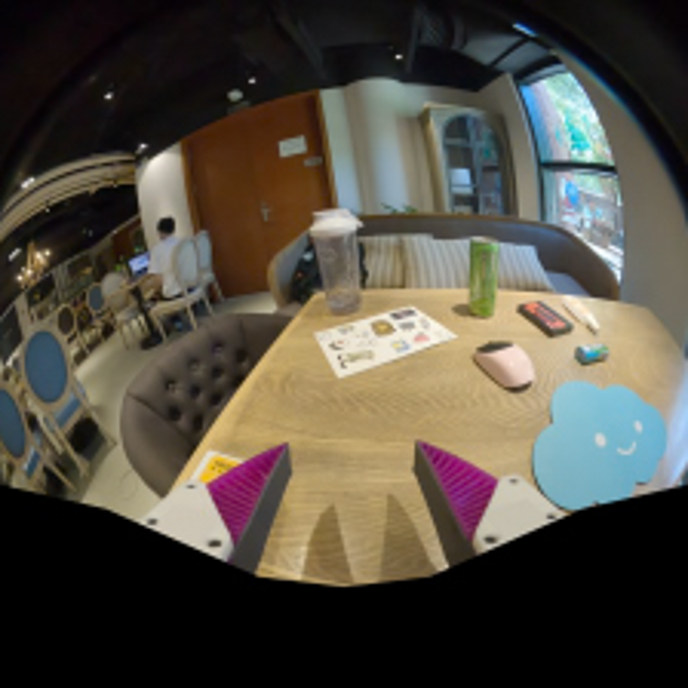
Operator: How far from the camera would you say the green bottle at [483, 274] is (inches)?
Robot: approx. 17.2 in
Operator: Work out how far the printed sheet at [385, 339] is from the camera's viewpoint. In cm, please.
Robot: approx. 46.0 cm
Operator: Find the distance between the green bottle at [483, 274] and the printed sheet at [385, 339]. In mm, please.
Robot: approx. 222 mm
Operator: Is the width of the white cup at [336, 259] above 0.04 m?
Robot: yes
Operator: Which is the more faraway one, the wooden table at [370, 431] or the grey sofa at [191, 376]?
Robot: the grey sofa
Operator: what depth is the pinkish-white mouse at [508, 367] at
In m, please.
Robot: approx. 0.313 m
